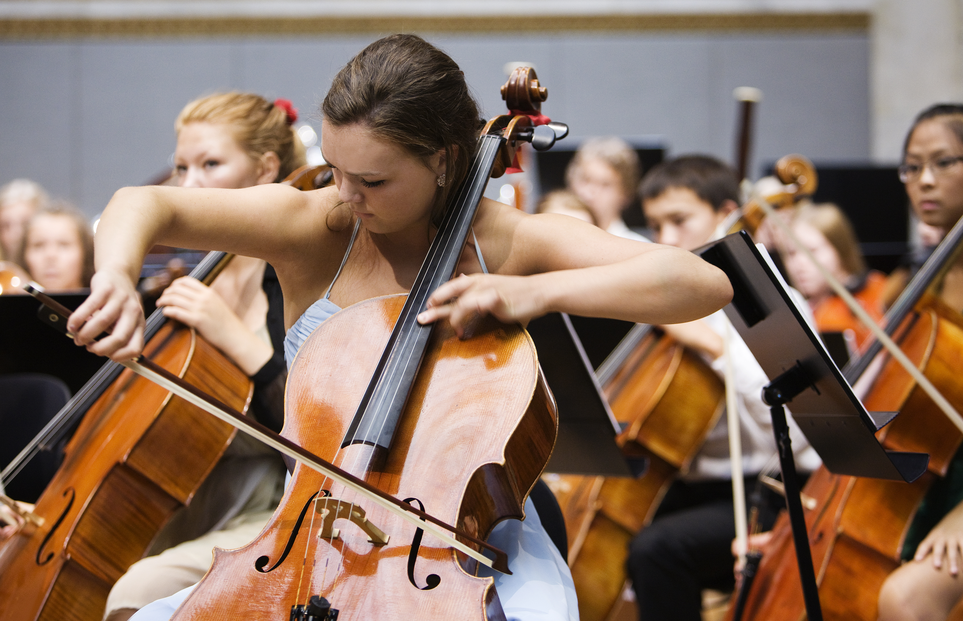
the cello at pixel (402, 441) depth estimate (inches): 60.1
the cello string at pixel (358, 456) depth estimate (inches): 58.4
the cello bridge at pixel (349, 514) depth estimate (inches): 56.1
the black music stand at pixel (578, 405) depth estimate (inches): 77.8
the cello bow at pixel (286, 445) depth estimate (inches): 54.9
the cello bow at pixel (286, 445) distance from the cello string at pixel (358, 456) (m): 0.118
